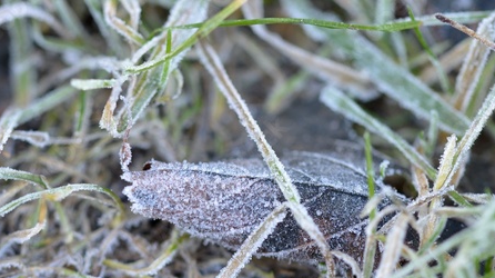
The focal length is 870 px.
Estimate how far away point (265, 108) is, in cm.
24.5
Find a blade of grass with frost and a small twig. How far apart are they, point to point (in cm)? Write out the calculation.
Blade of grass with frost: pixel (315, 22), depth ≈ 18.9 cm
Small twig: pixel (474, 35), depth ≈ 19.1 cm
Gap in the image plane ≈ 3.5 cm
Depth gap = 19.1 - 18.9 = 0.2 cm
Straight-line distance = √(gap in the image plane² + depth gap²) = √(3.5² + 0.2²) = 3.5 cm
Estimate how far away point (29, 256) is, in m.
0.203
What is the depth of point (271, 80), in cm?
25.4
